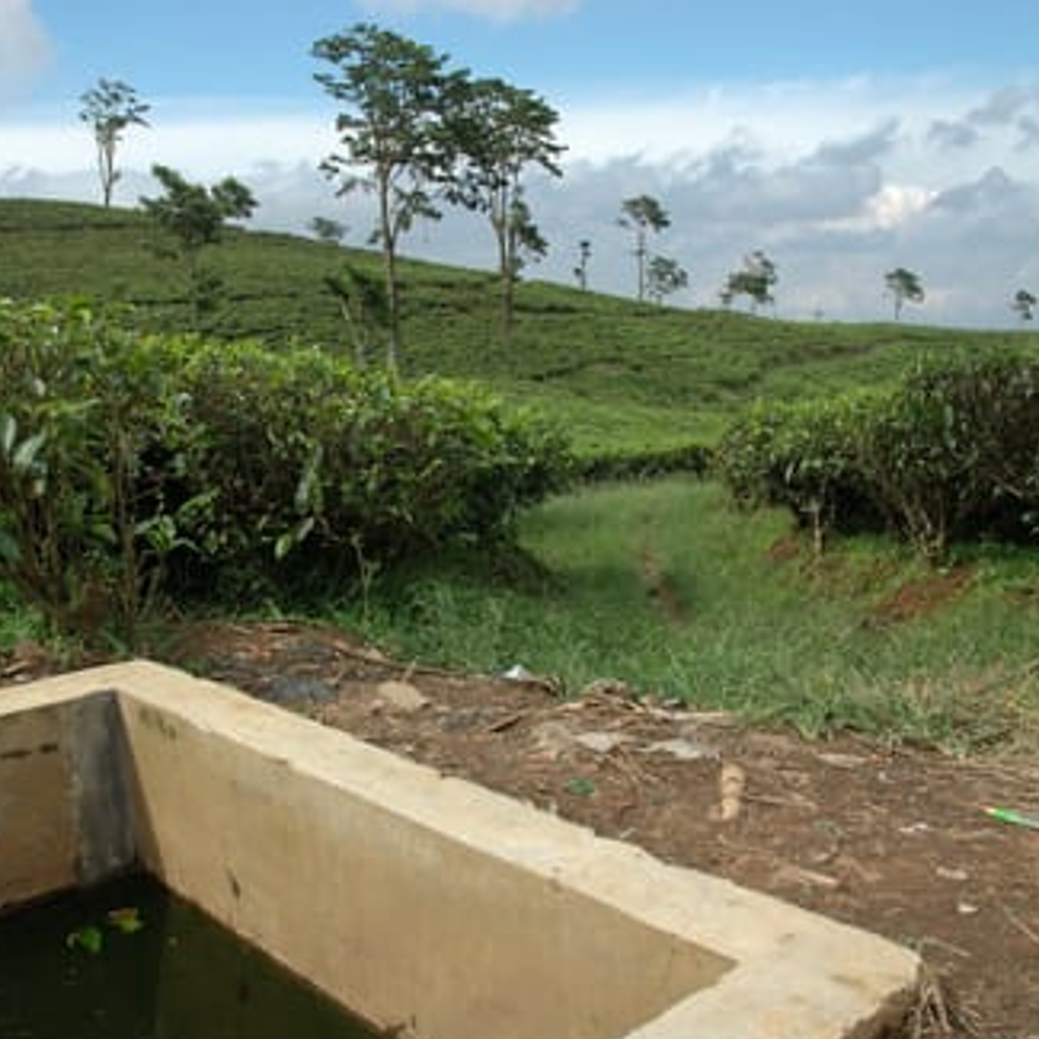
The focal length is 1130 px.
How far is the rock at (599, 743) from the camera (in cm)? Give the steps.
Opposite edges: (575, 741), (630, 741)
Physical size ≈ 14.9 cm
Size in the image = 630 - 575 = 55 px
Depth = focal length * physical size / size in the image = 1130 * 14.9 / 55 = 306.1 cm
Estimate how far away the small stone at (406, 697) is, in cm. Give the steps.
Opposite edges: (376, 691), (429, 702)
Physical size ≈ 16.6 cm
Size in the image = sqrt((429 - 376)^2 + (702 - 691)^2) = 54 px
Depth = focal length * physical size / size in the image = 1130 * 16.6 / 54 = 347.4 cm
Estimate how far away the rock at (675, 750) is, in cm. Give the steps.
Opposite edges: (650, 742), (713, 757)
Physical size ≈ 17.0 cm
Size in the image = sqrt((713 - 650)^2 + (757 - 742)^2) = 65 px
Depth = focal length * physical size / size in the image = 1130 * 17.0 / 65 = 295.5 cm
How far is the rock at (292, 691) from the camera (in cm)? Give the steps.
Opposite edges: (257, 691), (337, 691)
Physical size ≈ 25.5 cm
Size in the image = 337 - 257 = 80 px
Depth = focal length * physical size / size in the image = 1130 * 25.5 / 80 = 360.2 cm
